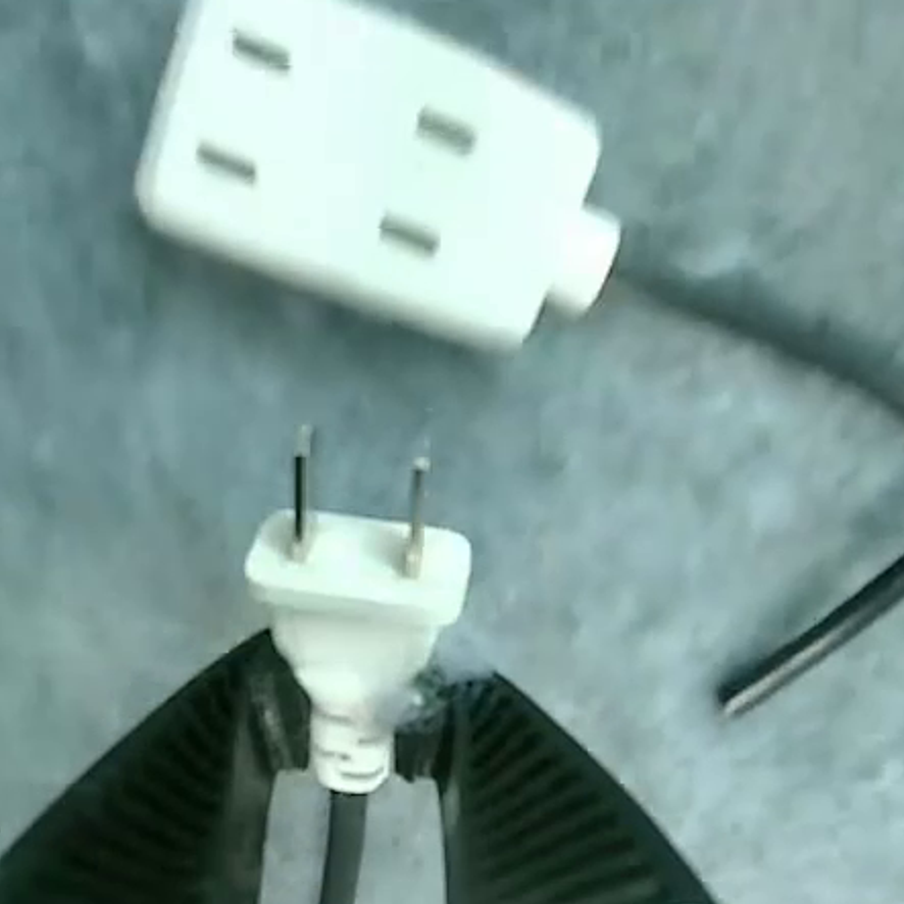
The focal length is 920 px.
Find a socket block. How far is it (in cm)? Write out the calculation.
Pixel: (374, 172)
Edge pixels: (162, 82), (614, 250)
Size in pixels = sqrt((614 - 162)**2 + (250 - 82)**2) = 482 px
Physical size ~ 5.4 cm
Distance = focal length * physical size / size in pixels = 920 * 5.4 / 482 = 10.3 cm
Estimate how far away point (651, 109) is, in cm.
12.0
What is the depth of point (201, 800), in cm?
9.4
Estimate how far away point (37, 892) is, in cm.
7.9
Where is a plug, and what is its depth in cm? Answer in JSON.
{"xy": [356, 582], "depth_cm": 9.7}
